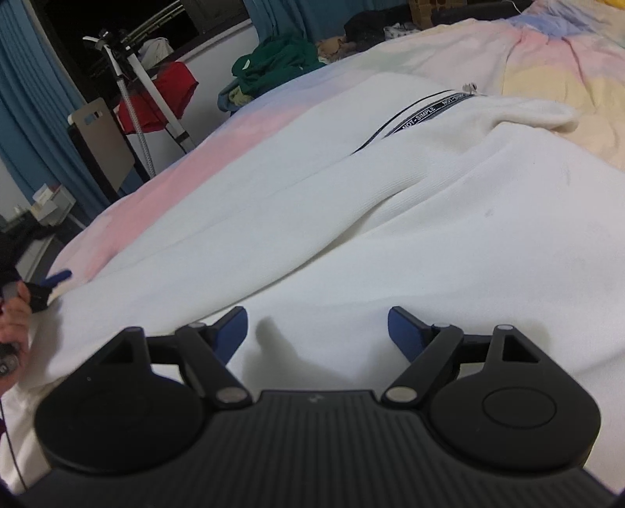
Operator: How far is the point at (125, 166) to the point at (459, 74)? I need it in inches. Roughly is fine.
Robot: 49 inches
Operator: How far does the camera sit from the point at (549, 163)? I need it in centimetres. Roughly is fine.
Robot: 17 centimetres
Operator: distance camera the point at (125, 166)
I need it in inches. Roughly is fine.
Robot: 41 inches
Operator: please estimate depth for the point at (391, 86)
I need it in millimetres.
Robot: 315 millimetres
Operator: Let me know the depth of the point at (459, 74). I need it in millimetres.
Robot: 361 millimetres
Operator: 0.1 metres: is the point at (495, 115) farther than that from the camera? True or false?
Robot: True
